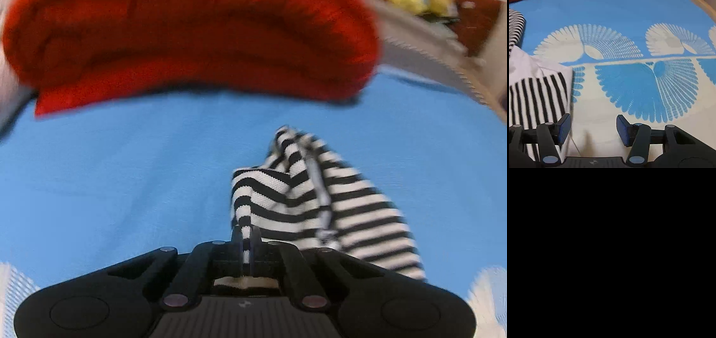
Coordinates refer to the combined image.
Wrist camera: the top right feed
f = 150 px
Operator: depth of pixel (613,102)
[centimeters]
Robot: 28.4 cm.
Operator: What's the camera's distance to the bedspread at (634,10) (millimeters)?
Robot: 499 mm, roughly.
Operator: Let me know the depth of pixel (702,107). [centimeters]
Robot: I'd say 30.2 cm.
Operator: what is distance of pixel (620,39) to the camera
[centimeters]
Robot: 39.2 cm.
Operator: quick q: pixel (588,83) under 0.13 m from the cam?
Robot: no
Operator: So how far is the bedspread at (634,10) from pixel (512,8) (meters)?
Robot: About 0.521 m.
